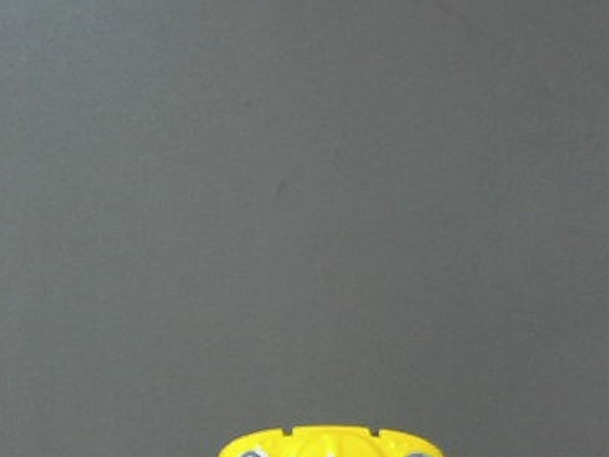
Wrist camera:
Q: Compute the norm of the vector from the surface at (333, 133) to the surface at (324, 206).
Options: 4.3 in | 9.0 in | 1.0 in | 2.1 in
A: 1.0 in
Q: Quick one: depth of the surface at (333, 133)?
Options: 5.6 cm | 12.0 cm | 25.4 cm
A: 25.4 cm
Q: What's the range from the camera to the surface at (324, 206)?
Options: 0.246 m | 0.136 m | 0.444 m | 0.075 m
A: 0.246 m
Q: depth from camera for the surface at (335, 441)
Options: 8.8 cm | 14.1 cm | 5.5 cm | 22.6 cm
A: 14.1 cm
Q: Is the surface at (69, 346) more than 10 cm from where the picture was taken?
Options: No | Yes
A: Yes
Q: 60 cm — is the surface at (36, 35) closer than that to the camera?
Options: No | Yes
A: Yes
